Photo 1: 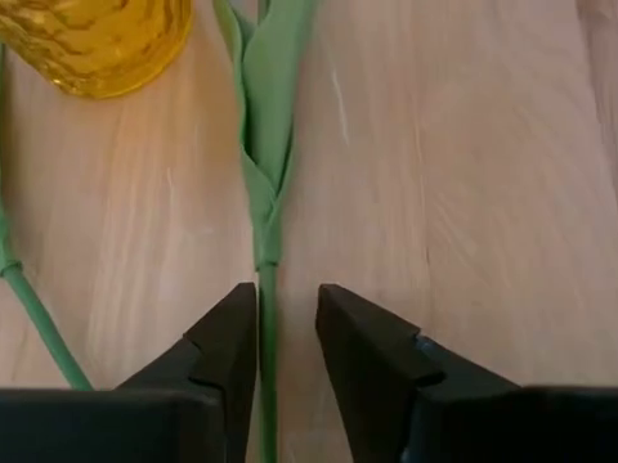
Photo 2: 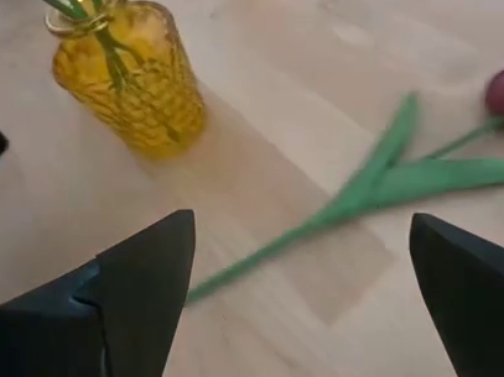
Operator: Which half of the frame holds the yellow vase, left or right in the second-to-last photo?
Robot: left
